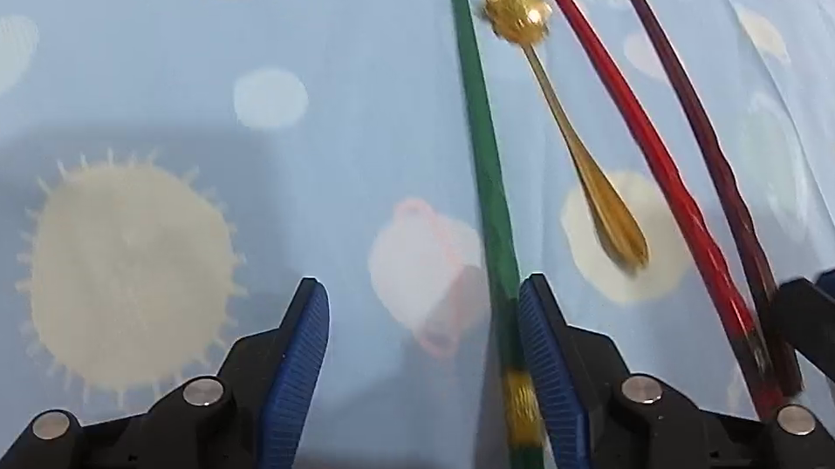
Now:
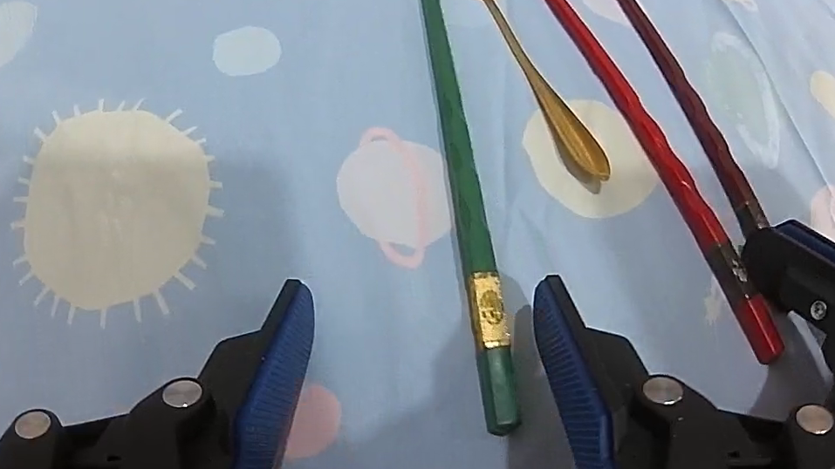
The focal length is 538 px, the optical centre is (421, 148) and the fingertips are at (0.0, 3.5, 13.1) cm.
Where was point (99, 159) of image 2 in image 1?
[110, 220]
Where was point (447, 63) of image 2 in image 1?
[485, 124]
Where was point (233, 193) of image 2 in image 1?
[257, 269]
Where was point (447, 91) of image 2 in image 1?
[485, 158]
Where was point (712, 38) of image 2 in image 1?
[748, 98]
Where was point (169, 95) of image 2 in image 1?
[184, 144]
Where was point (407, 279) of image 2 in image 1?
[441, 372]
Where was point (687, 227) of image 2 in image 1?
[716, 314]
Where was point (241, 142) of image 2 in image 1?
[265, 209]
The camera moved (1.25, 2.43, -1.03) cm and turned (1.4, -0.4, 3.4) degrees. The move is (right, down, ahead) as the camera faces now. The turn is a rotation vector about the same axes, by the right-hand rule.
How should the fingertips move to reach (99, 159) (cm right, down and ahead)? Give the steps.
In image 1: (110, 220)
Lens distortion: too large to triangulate
Estimated depth ≈ 13.9 cm
Right of the camera ≈ -9.5 cm
Down from the camera ≈ 0.3 cm
Offset = (right, down, depth) − fingertips = (-9.5, 0.3, 13.9) − (0.0, 3.5, 13.1) = (-9.5, -3.2, 0.8) cm
Between the fingers? no
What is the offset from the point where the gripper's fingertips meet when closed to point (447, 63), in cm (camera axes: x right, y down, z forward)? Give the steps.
In image 1: (485, 124)
Lens distortion: small
Corrected for the turn = (485, 124) rotated by (-1.4, 0.4, -3.4) degrees = (488, 133)
Parallax in y = 133 − 63 = 70 px
Pixels from centre = 133 − 148 = -15 px
Depth = (focal length × move down − pixels from centre × move ahead) / parallax = (538 × 2.43 − (-15) × (-1.03)) / 70 = (1307.34 − 15.45) / 70 = 1291.89 / 70 = 18.5 cm
Right of the camera = (x − centre x) × depth / focal length = (447 − 421) × 18.5 / 538 = 0.9 cm
Down from the camera = (y − centre y) × depth / focal length = (63 − 148) × 18.5 / 538 = -2.9 cm
Offset = (right, down, depth) − fingertips = (0.9, -2.9, 18.5) − (0.0, 3.5, 13.1) = (0.9, -6.4, 5.4) cm
Between the fingers? no
